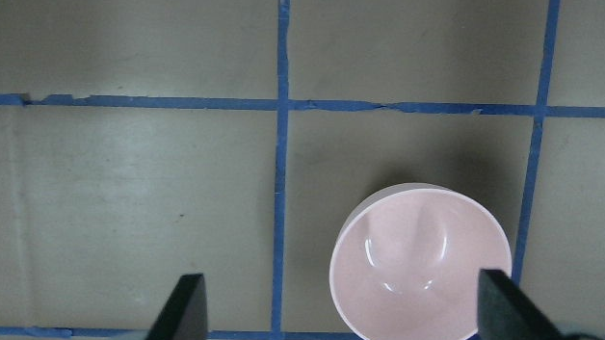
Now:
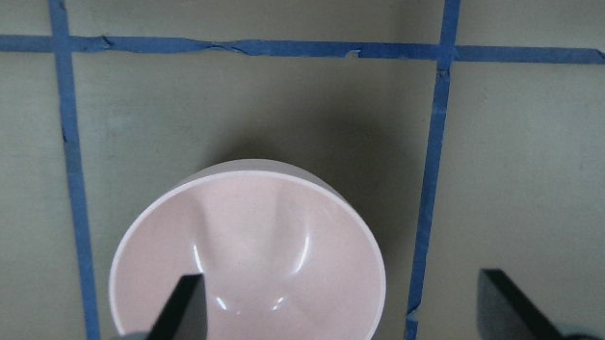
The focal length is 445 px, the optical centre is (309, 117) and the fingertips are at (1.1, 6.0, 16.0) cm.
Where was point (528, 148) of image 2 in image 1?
[598, 179]
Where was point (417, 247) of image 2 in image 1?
[516, 251]
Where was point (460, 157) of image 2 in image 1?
[549, 184]
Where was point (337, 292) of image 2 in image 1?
[469, 278]
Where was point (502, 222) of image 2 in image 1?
[579, 232]
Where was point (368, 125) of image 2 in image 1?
[484, 161]
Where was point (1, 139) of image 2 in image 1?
[235, 169]
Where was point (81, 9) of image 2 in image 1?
[298, 82]
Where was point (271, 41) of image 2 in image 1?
[420, 103]
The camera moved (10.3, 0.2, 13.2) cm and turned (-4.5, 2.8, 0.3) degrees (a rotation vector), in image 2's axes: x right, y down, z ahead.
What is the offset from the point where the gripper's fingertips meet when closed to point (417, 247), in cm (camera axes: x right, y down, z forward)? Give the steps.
Match in image 1: (516, 251)
Lens distortion: small
Corrected for the turn = (516, 251) rotated by (4.5, -2.8, -0.3) degrees = (487, 210)
Disparity in x = 487 - 417 = 70 px
Pixels from centre = 487 - 309 = 178 px
Depth = (focal length × move right - pixels from centre × move ahead) / disparity = (445 × 10.3 - 178 × 13.2) / 70 = (4583.5 - 2349.6) / 70 = 2233.9 / 70 = 31.9 cm
Right of the camera = (x - centre x) × depth / focal length = (417 - 309) × 31.9 / 445 = 7.7 cm
Down from the camera = (y - centre y) × depth / focal length = (247 - 117) × 31.9 / 445 = 9.3 cm
From the fingertips = (right, down, depth) - fingertips = (7.7, 9.3, 31.9) - (1.1, 6.0, 16.0) = (6.6, 3.3, 15.9) cm
Between the fingers? no
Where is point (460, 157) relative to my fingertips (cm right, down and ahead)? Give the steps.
Match in image 1: (549, 184)
Lens distortion: small
Corrected for the turn = (549, 184) rotated by (4.5, -2.8, -0.3) degrees = (520, 146)
Disparity in x = 520 - 460 = 60 px
Pixels from centre = 520 - 309 = 211 px
Depth = (focal length × move right - pixels from centre × move ahead) / disparity = (445 × 10.3 - 211 × 13.2) / 60 = (4583.5 - 2785.2) / 60 = 1798.3 / 60 = 30.0 cm
Right of the camera = (x - centre x) × depth / focal length = (460 - 309) × 30.0 / 445 = 10.2 cm
Down from the camera = (y - centre y) × depth / focal length = (157 - 117) × 30.0 / 445 = 2.7 cm
From the fingertips = (right, down, depth) - fingertips = (10.2, 2.7, 30.0) - (1.1, 6.0, 16.0) = (9.1, -3.3, 14.0) cm
Between the fingers? no
